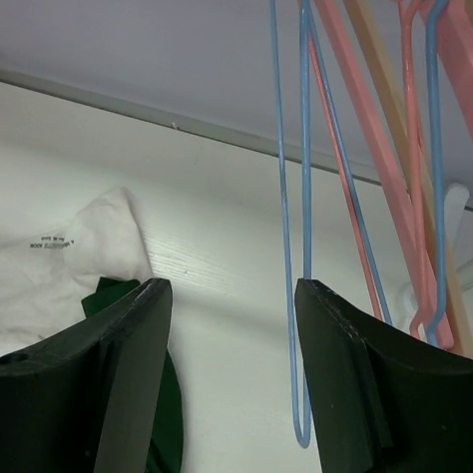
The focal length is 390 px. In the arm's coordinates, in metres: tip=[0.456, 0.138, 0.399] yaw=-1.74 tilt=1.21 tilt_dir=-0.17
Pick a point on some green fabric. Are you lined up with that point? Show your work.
Green fabric: at (168, 435)
Going straight down, the gripper lands at: (240, 350)
Offset right in the picture ≈ -0.086 m
Offset up in the picture ≈ -0.098 m
Picture right, in the arm's axes = (cos(yaw), sin(yaw)) = (cos(-1.74), sin(-1.74)) = (-0.168, -0.986)
Picture up, in the arm's axes = (-sin(yaw), cos(yaw)) = (0.986, -0.168)
Move = offset right × picture right + offset up × picture up = -0.086 × (-0.168, -0.986) + (-0.098) × (0.986, -0.168) = (-0.082, 0.101) m
New position = tip + move = (0.456, 0.138) + (-0.082, 0.101) = (0.374, 0.239) m
Length of the move = √((-0.082)² + 0.101²) = 0.130 m
Lined up (within 0.02 m)? 0.130 ≥ 0.02, so no
